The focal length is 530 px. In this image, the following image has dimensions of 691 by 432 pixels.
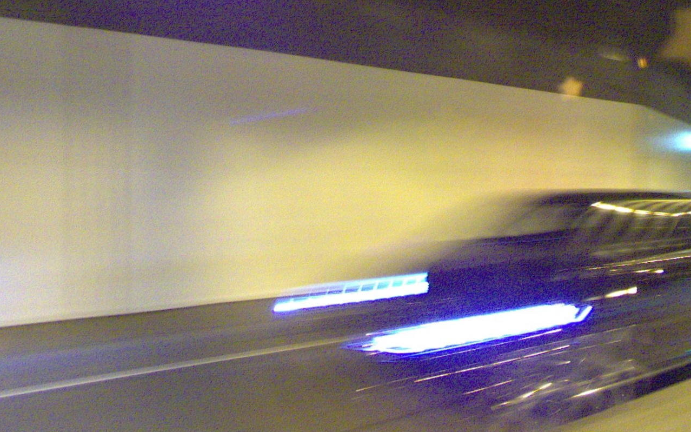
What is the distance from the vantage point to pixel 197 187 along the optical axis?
18.9 ft

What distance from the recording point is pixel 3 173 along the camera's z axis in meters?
4.85

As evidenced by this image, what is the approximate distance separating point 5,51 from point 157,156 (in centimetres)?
160

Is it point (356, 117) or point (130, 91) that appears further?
point (356, 117)

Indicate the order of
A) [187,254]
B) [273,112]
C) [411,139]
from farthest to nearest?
[411,139] > [273,112] > [187,254]

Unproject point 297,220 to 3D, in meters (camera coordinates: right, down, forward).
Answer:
(-0.58, 0.04, 6.40)

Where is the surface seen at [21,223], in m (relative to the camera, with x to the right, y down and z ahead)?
(-2.97, 0.06, 4.91)

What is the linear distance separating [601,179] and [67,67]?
8.58m

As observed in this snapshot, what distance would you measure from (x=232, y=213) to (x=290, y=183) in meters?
0.79

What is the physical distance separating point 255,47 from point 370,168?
2.06 metres

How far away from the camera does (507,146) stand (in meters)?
8.22

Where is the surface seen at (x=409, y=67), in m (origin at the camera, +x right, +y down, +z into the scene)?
(0.87, -1.96, 7.15)

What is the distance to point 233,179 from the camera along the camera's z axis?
19.5 feet

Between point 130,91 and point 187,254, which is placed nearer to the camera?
point 130,91

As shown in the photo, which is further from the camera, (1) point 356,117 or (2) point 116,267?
(1) point 356,117

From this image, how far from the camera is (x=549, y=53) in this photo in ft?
28.4

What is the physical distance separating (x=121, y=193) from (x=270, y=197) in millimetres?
1619

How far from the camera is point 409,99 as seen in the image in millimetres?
7204

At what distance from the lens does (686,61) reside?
43.5 feet

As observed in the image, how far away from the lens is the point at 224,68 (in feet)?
19.1

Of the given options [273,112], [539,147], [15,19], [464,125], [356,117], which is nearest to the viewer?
[15,19]

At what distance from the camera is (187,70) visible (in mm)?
5609

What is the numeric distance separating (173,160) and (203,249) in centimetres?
97
